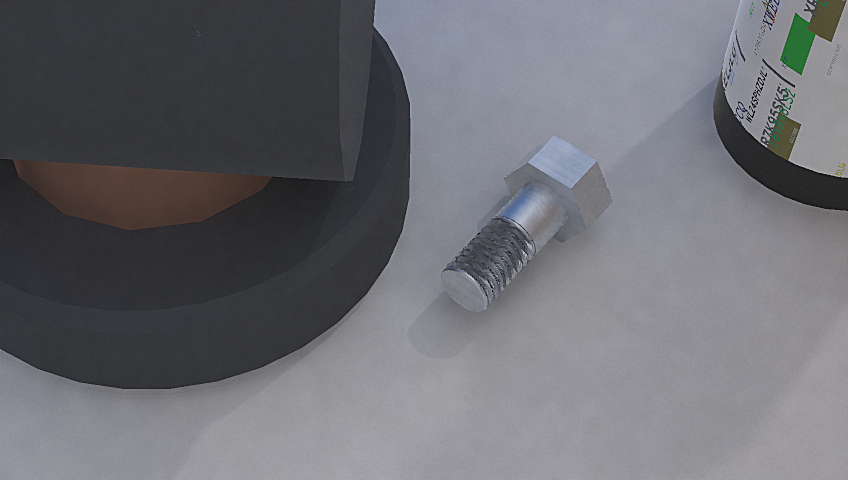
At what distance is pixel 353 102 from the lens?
0.329 m

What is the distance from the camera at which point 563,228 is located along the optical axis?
39.1 centimetres

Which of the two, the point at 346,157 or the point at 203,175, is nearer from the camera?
the point at 346,157

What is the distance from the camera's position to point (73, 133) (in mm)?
306

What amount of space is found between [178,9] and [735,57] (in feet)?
0.598

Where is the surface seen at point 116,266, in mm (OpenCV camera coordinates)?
(-77, 7, 345)

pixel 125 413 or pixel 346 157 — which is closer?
pixel 346 157

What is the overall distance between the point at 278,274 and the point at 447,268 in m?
0.048

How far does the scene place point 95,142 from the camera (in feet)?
1.015

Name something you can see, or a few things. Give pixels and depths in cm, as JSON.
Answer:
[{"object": "bolt", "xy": [534, 215], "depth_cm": 37.7}]

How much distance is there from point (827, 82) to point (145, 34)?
0.604 ft

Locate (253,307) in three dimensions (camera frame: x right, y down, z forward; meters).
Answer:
(-0.042, 0.017, 0.343)

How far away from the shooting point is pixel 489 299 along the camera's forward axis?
1.217 ft

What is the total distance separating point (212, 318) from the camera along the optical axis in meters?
0.341

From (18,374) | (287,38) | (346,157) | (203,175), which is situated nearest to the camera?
(287,38)

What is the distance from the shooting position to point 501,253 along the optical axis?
14.61 inches

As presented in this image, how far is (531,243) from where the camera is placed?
1.231 feet

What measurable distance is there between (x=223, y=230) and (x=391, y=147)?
0.051 metres
